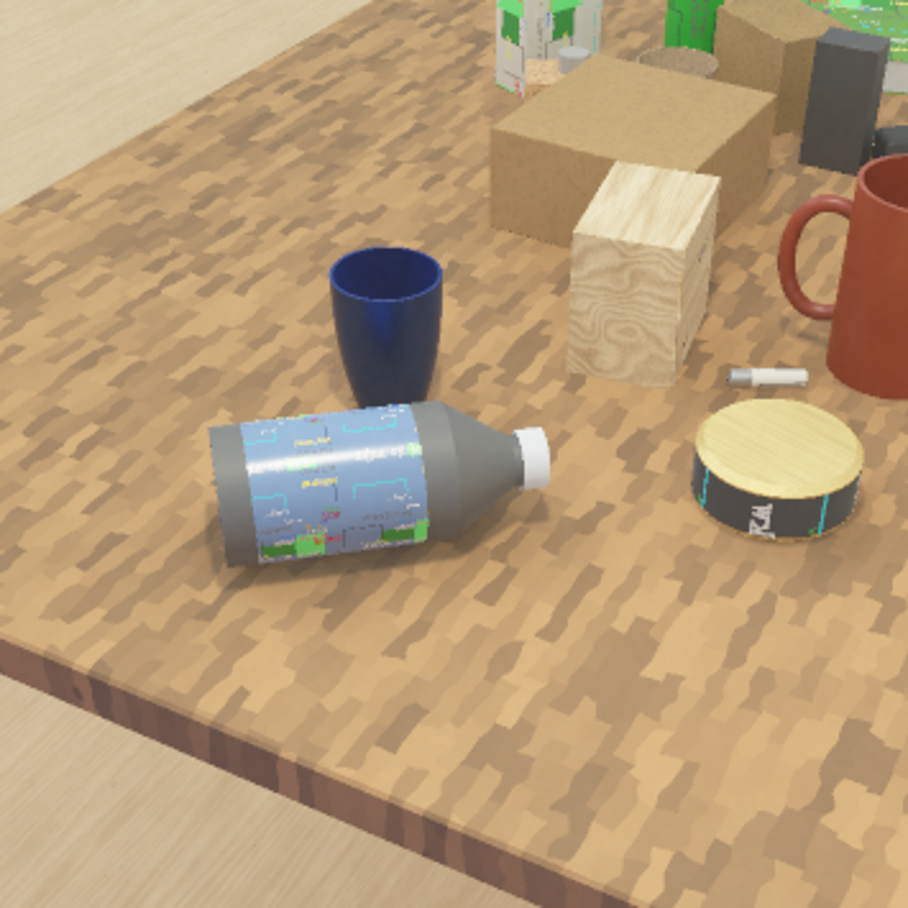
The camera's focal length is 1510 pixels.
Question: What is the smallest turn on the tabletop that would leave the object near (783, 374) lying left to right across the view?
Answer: 1°

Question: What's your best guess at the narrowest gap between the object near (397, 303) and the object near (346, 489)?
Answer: 5.1 cm

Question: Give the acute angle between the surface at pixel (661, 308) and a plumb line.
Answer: 0°

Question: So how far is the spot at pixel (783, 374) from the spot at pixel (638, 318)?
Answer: 9.2 cm

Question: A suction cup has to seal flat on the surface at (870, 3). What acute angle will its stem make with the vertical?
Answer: 0°

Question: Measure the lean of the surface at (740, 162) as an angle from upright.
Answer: 0°

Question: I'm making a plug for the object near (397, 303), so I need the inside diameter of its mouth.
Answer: 5.6 cm

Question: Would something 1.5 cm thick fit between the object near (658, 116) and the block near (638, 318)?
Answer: yes

